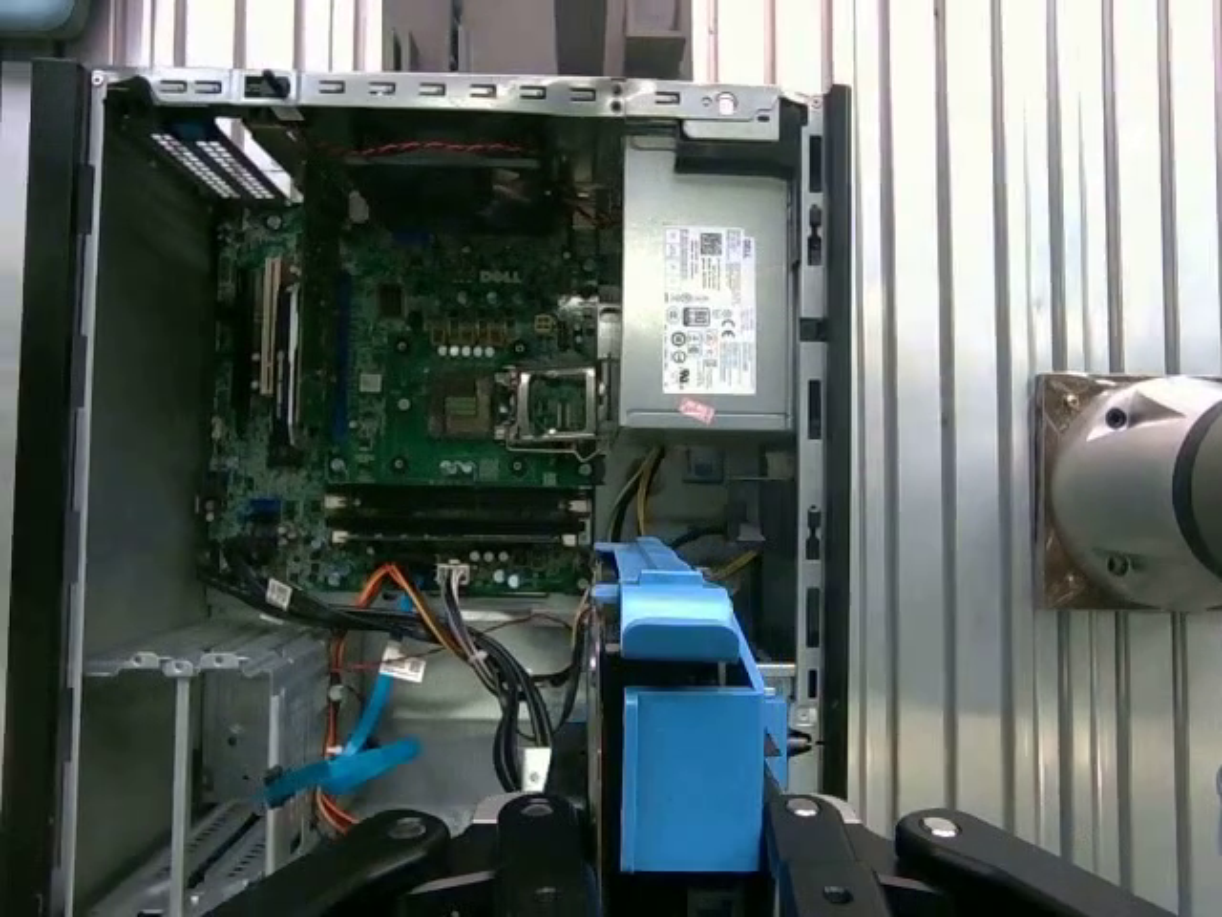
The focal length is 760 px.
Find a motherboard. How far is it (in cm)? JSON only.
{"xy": [409, 409], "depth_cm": 48.1}
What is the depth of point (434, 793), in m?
0.49
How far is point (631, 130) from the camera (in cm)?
34.6
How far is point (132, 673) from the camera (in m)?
0.33
